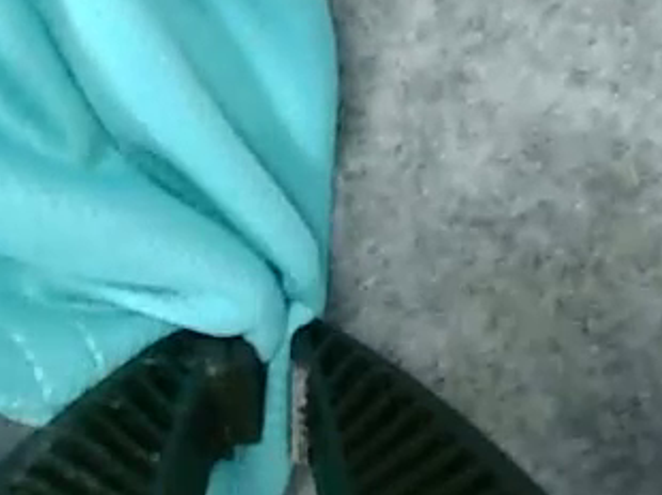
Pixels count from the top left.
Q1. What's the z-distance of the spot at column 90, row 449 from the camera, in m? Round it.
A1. 0.10

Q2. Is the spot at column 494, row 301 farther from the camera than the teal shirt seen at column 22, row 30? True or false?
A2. True

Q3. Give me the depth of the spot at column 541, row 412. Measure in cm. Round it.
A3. 13

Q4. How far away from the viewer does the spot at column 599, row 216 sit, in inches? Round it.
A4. 5

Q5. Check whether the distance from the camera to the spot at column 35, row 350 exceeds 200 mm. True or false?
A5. False

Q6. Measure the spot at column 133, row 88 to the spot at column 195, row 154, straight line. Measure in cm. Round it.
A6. 1

